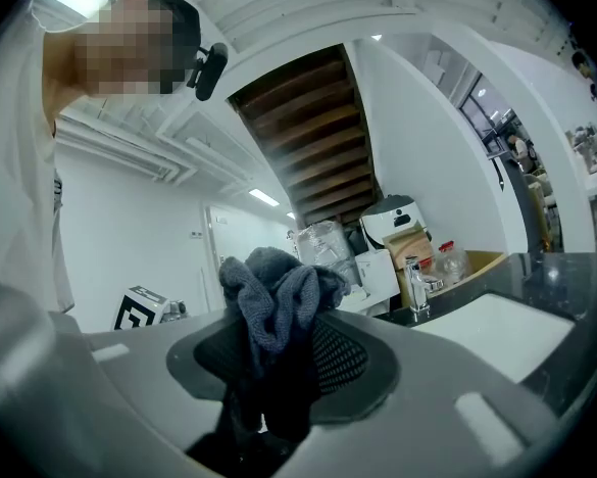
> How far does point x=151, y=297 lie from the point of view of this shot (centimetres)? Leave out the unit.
15.9
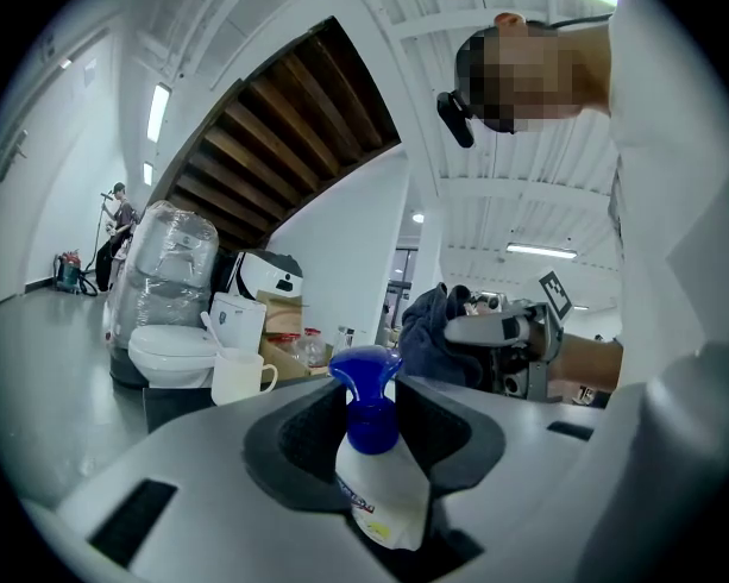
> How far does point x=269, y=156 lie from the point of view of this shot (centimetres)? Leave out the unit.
131.8
